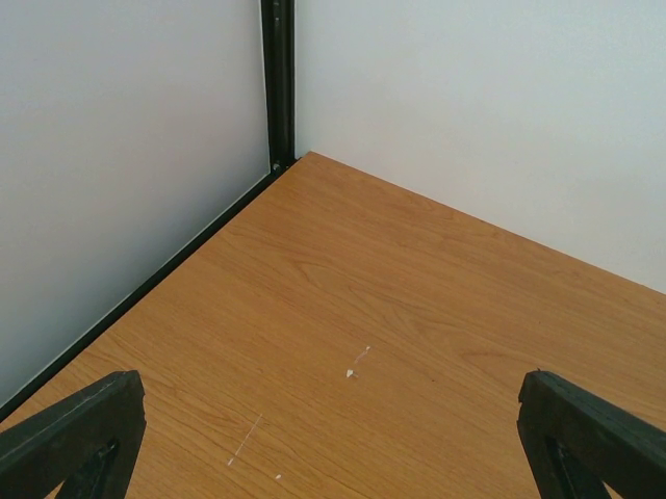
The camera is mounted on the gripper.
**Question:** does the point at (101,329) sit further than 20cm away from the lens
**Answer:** Yes

